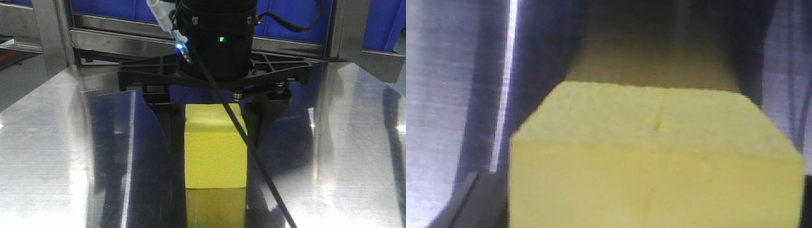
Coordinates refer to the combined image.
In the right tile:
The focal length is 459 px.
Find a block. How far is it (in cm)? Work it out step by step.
Location: (652, 193)
Edge pixels: (510, 201), (799, 205)
Apparent size = √((799 - 510)² + (205 - 201)²) = 289 px
Real size ≈ 4.9 cm
Distance = focal length × real size / apparent size = 459 × 4.9 / 289 = 7.8 cm
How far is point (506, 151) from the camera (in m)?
0.139
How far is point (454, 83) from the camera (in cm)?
13.3
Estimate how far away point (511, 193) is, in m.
0.077
